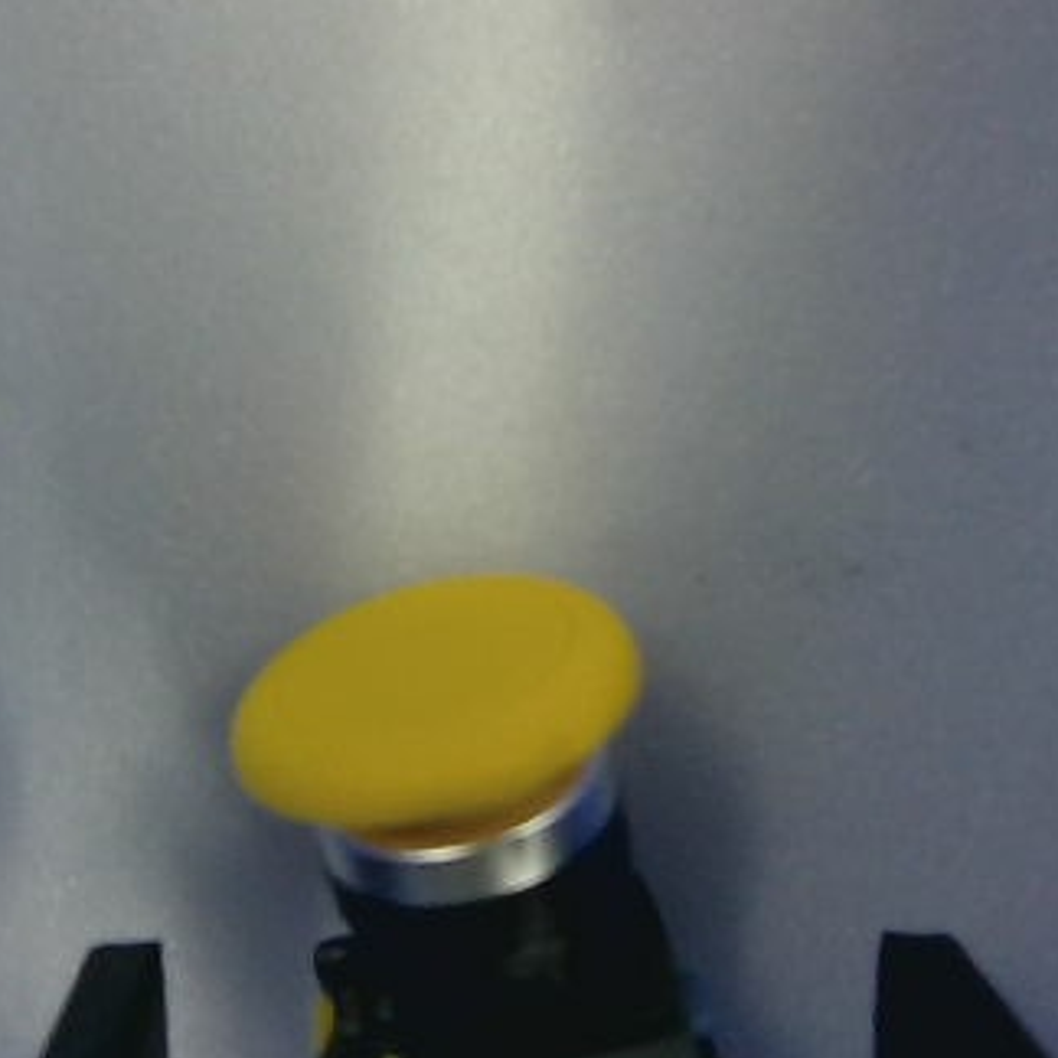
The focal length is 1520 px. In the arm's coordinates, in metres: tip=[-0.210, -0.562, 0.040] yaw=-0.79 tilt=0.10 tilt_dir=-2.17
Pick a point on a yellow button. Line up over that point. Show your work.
Yellow button: pixel (458, 700)
Spot straight below the gripper: (516, 1004)
Error right in the picture ≈ -0.007 m
Error up in the picture ≈ 0.037 m
Picture right, in the arm's axes = (cos(yaw), sin(yaw)) = (cos(-0.79), sin(-0.79)) = (0.704, -0.710)
Picture up, in the arm's axes = (-sin(yaw), cos(yaw)) = (0.710, 0.704)
Move = error right × picture right + error up × picture up = -0.007 × (0.704, -0.710) + 0.037 × (0.710, 0.704) = (0.021, 0.031) m
New position = tip + move = (-0.210, -0.562) + (0.021, 0.031) = (-0.189, -0.531) m
Distance to move = √(0.021² + 0.031²) = 0.037 m
Lined up already (within 0.02 m)? 0.037 ≥ 0.02, so no
